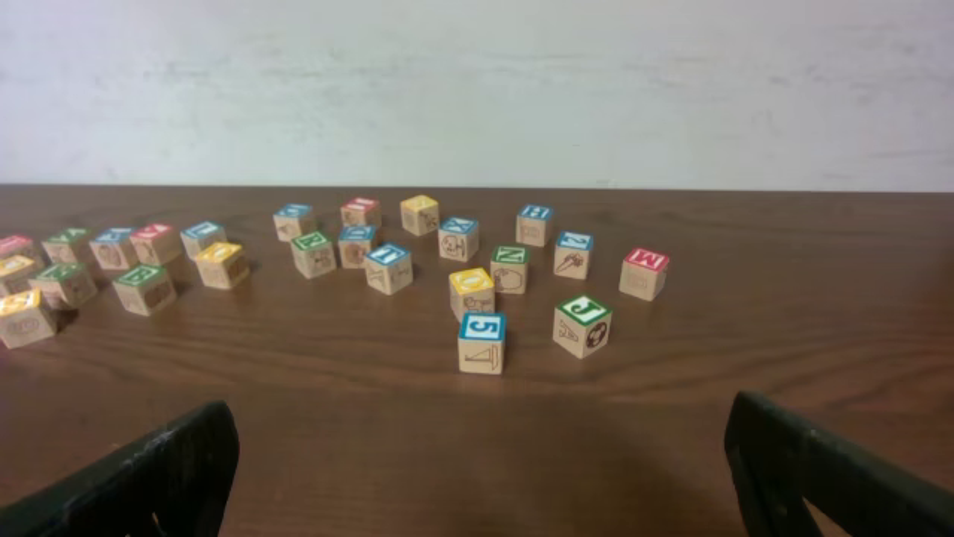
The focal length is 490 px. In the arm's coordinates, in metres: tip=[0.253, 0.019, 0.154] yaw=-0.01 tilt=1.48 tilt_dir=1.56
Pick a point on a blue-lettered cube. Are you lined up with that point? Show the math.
Blue-lettered cube: at (389, 269)
Going straight down, the gripper lands: below the image
Gap right in the image ≈ -0.077 m
Gap up in the image ≈ 0.289 m
Image right, in the arm's axes = (cos(yaw), sin(yaw)) = (cos(-0.01), sin(-0.01)) = (1.000, -0.010)
Image up, in the arm's axes = (-sin(yaw), cos(yaw)) = (0.010, 1.000)
Move = gap right × image right + gap up × image up = -0.077 × (1.000, -0.010) + 0.289 × (0.010, 1.000) = (-0.074, 0.290) m
Target = tip + move = (0.253, 0.019) + (-0.074, 0.290) = (0.179, 0.309) m
Length of the move = √((-0.074)² + 0.290²) = 0.299 m
Lined up (within 0.02 m)? 0.299 ≥ 0.02, so no
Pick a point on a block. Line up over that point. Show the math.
Block: at (482, 336)
Going straight down, the gripper lands: below the image
Gap right in the image ≈ 0.000 m
Gap up in the image ≈ 0.195 m
Image right, in the arm's axes = (cos(yaw), sin(yaw)) = (cos(-0.01), sin(-0.01)) = (1.000, -0.010)
Image up, in the arm's axes = (-sin(yaw), cos(yaw)) = (0.010, 1.000)
Move = gap right × image right + gap up × image up = 0.000 × (1.000, -0.010) + 0.195 × (0.010, 1.000) = (0.002, 0.195) m
Target = tip + move = (0.253, 0.019) + (0.002, 0.195) = (0.255, 0.214) m
Length of the move = √(0.002² + 0.195²) = 0.195 m
Lined up before the move (within 0.02 m)? 0.195 ≥ 0.02, so no
